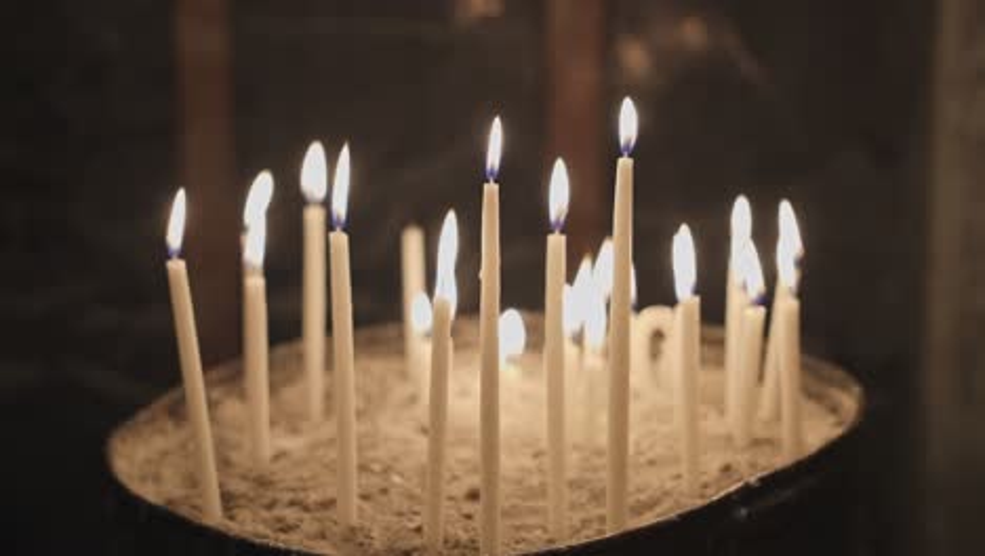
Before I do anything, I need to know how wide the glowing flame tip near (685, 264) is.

1.0 centimetres

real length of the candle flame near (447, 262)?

4.5 centimetres

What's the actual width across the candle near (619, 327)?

0.8 centimetres

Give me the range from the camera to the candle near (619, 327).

79.7 centimetres

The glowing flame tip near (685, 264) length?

3.8 centimetres

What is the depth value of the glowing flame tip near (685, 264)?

89.1 centimetres

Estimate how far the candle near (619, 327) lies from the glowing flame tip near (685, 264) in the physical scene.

10.6 centimetres

